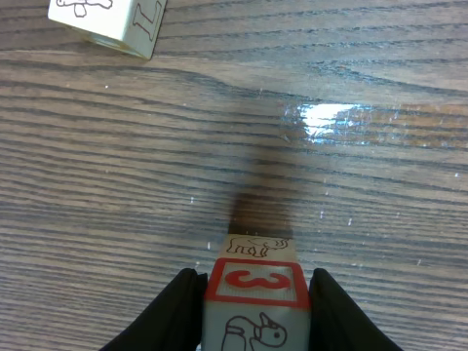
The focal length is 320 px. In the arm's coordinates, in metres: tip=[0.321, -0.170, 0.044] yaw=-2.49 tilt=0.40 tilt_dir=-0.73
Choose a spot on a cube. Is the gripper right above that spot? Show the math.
Cube: at (118, 23)
Going straight down, the gripper lands at: (242, 288)
Gap right in the picture ≈ -0.047 m
Gap up in the picture ≈ 0.087 m
Picture right, in the arm's axes = (cos(yaw), sin(yaw)) = (cos(-2.49), sin(-2.49)) = (-0.795, -0.606)
Picture up, in the arm's axes = (-sin(yaw), cos(yaw)) = (0.606, -0.795)
Move = gap right * picture right + gap up * picture up = -0.047 * (-0.795, -0.606) + 0.087 * (0.606, -0.795) = (0.090, -0.041) m
New position = tip + move = (0.321, -0.170) + (0.090, -0.041) = (0.411, -0.211) m
Length of the move = sqrt(0.090^2 + (-0.041)^2) = 0.099 m
Lined up (within 0.02 m)? 0.099 >= 0.02, so no
